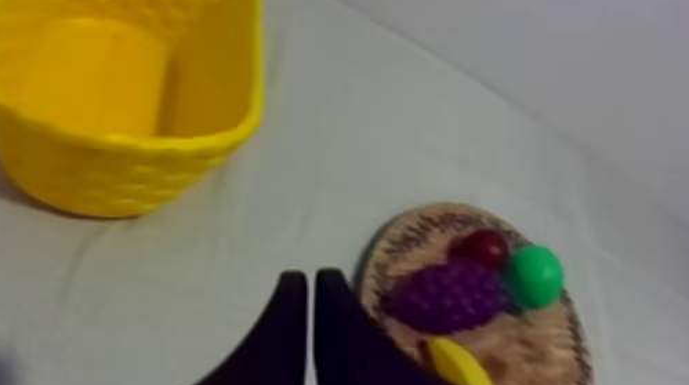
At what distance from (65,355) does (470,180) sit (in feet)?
1.593

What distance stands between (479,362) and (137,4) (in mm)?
462

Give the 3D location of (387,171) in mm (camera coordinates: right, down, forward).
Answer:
(45, -22, 561)

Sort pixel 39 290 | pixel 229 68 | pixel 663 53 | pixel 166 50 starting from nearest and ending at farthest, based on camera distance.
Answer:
1. pixel 39 290
2. pixel 229 68
3. pixel 166 50
4. pixel 663 53

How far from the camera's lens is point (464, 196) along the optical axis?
0.612 meters

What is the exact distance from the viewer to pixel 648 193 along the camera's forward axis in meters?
0.938

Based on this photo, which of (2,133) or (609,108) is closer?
(2,133)

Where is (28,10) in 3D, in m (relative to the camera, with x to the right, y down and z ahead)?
(-0.251, -0.148, 0.356)

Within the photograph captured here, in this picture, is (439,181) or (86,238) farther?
(439,181)

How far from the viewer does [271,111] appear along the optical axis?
1.701ft

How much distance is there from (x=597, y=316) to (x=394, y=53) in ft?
1.443

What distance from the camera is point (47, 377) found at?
0.286 meters

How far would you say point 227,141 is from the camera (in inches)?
12.34

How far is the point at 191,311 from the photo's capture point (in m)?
0.369

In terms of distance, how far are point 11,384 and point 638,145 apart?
3.121 feet

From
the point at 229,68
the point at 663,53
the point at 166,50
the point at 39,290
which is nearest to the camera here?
the point at 39,290

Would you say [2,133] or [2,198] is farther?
[2,198]

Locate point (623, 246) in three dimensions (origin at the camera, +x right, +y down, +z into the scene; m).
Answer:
(0.456, 0.087, 0.782)

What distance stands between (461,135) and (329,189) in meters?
0.248

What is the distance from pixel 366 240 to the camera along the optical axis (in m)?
0.495

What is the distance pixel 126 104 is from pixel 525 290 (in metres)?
0.421

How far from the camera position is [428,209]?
0.544 m

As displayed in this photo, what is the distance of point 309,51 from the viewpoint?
59.6cm
